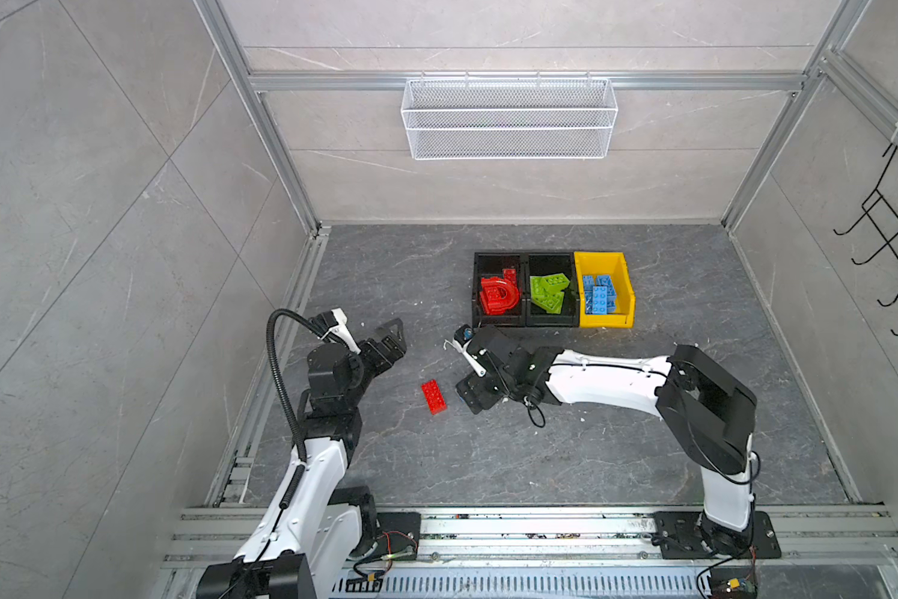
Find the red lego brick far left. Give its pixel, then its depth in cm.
(434, 398), 89.4 cm
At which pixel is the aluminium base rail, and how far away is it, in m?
(478, 543), 0.748 m
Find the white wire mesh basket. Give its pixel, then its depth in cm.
(570, 121), 90.3 cm
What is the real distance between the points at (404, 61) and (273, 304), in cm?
65.5
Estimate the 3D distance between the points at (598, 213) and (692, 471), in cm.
68.7
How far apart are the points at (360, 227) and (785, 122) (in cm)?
109.6
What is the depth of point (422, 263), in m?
1.142
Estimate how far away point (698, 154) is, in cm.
109.8
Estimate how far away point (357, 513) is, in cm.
63.6
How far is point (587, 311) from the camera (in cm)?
100.2
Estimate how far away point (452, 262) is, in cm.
114.4
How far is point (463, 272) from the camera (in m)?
1.128
